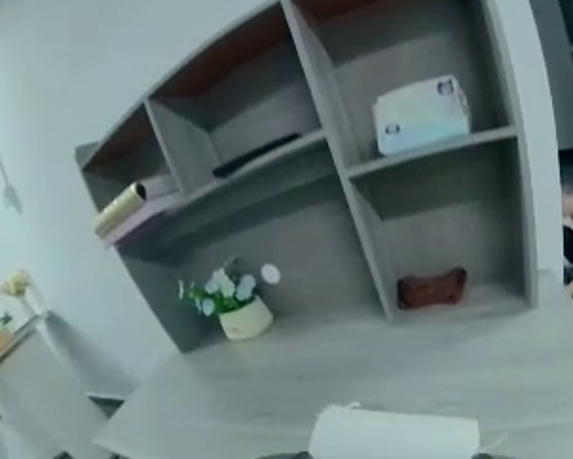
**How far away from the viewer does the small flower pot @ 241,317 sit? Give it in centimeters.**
around 67.8 cm

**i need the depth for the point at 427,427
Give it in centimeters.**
around 7.3 cm

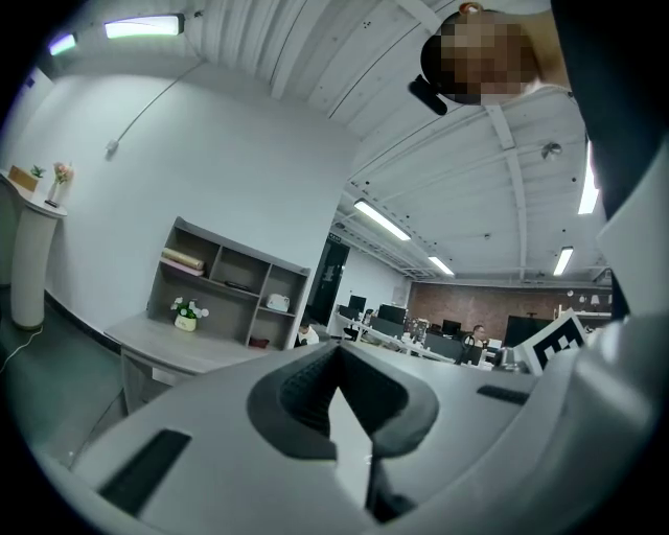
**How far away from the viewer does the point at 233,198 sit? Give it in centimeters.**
around 87.6 cm

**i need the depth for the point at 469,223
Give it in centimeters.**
around 214.9 cm

